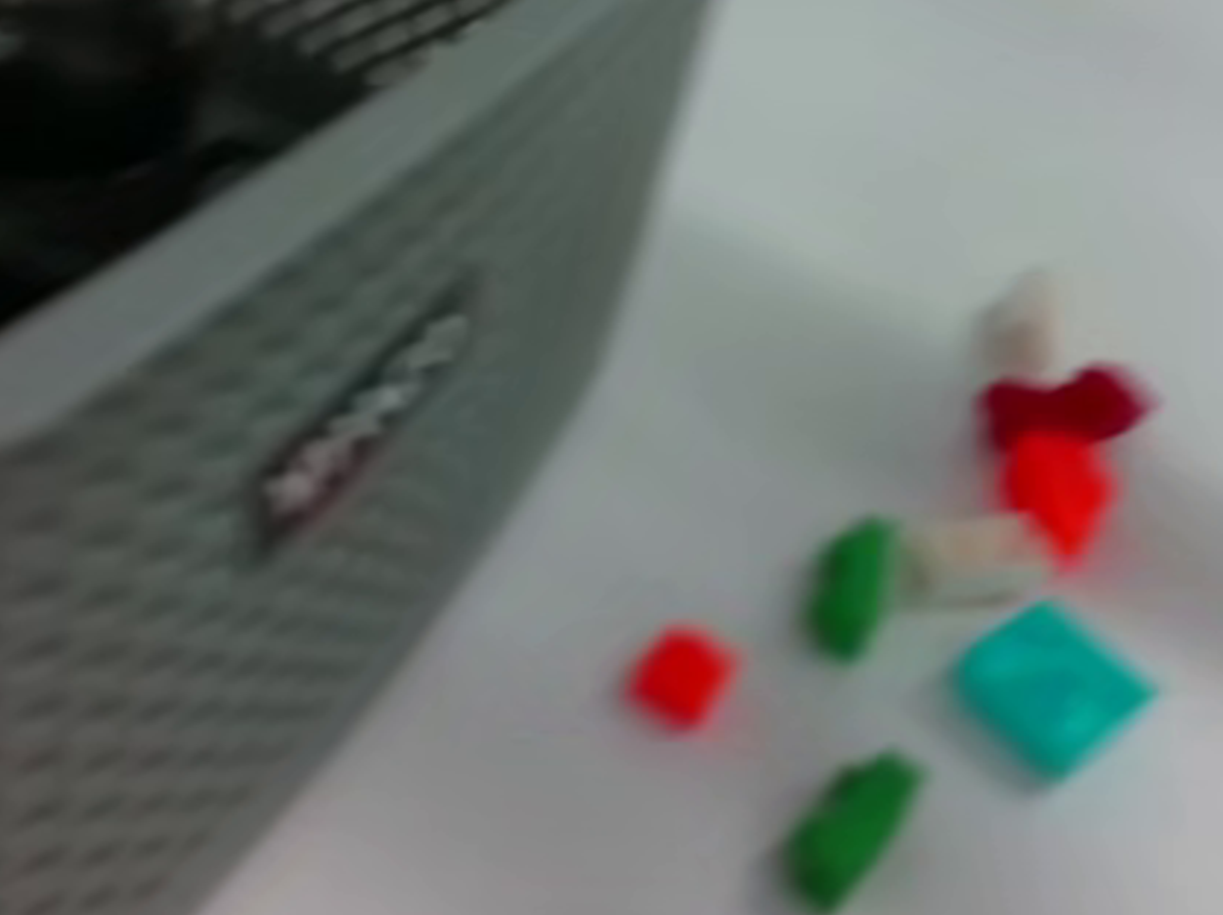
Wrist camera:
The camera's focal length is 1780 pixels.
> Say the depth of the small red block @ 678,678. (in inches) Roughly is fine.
roughly 14 inches
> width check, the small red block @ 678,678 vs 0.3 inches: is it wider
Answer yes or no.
yes
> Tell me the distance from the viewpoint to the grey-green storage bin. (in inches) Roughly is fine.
roughly 8 inches
